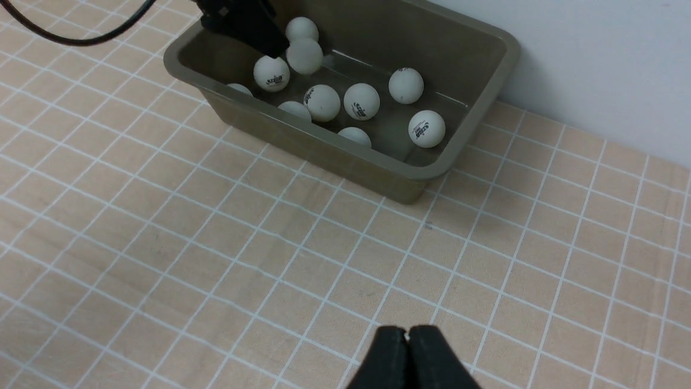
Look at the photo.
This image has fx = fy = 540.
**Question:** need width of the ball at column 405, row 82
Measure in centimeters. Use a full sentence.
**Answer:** In reality, the ball at column 405, row 82 is 4.0 cm wide.

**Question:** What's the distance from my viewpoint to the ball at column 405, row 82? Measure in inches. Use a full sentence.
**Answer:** Along the camera's viewing axis, the ball at column 405, row 82 is 23.8 in out.

